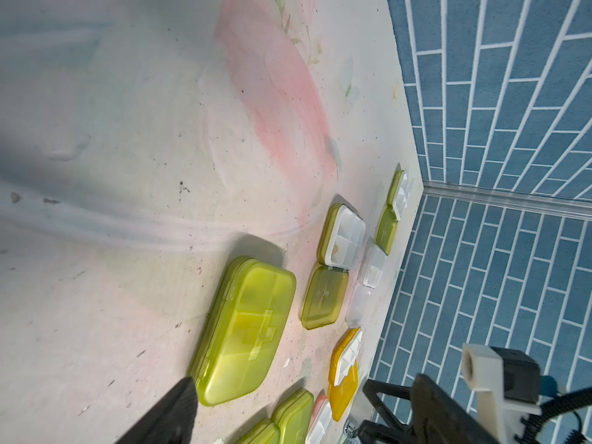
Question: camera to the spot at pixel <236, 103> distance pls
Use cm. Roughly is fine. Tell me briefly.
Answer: Roughly 16 cm.

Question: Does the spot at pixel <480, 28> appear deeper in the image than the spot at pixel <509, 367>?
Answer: Yes

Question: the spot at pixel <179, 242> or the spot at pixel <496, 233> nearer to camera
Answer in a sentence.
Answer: The spot at pixel <179, 242> is the nearer one.

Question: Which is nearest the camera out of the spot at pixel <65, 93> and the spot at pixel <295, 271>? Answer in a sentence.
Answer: The spot at pixel <65, 93> is closer.

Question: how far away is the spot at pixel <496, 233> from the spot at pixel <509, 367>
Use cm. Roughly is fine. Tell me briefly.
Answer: approx 66 cm

